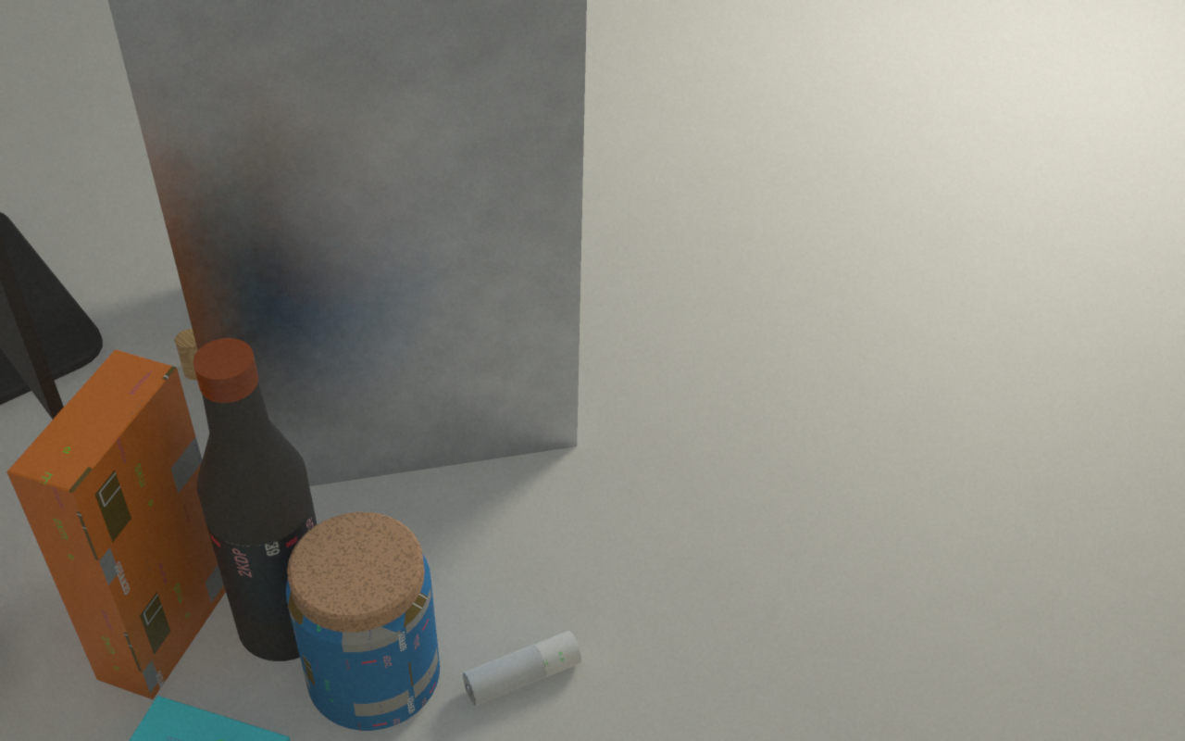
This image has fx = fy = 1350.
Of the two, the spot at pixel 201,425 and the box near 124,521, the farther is the spot at pixel 201,425.
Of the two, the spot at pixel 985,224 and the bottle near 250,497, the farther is the spot at pixel 985,224.
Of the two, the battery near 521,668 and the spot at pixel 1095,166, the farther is the spot at pixel 1095,166.
